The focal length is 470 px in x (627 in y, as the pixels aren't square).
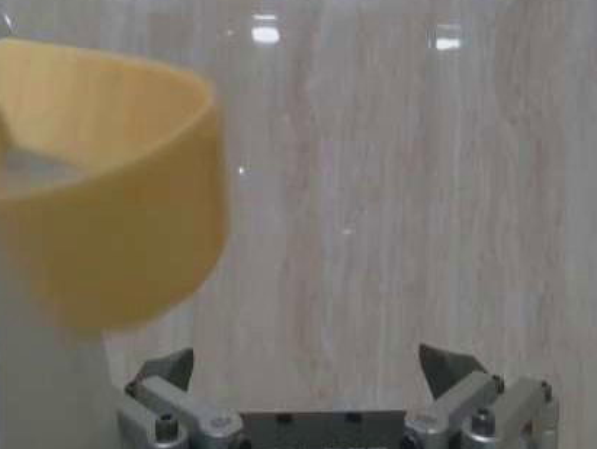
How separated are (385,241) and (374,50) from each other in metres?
0.12

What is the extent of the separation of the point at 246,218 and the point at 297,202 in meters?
0.04

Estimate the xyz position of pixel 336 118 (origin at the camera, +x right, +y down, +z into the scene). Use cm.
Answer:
(3.1, -6.6, 38.8)

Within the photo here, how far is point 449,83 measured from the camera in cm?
38.6

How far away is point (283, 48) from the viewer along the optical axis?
38.8 centimetres

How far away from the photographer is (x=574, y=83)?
384mm

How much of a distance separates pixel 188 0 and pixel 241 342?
0.22 m

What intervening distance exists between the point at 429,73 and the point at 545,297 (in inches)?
6.52

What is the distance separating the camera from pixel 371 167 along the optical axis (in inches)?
15.28

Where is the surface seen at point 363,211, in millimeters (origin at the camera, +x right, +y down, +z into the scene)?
(53, -8, 389)

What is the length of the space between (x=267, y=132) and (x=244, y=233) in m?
0.07

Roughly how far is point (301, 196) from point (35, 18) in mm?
256

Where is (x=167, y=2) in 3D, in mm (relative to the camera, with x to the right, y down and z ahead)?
(-109, -138, 388)

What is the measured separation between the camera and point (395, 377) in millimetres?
391

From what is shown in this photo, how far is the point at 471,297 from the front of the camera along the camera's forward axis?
1.273 ft

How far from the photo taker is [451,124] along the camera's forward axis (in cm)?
38.6

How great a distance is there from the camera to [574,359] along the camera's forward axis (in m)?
0.39

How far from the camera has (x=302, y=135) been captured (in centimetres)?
38.9
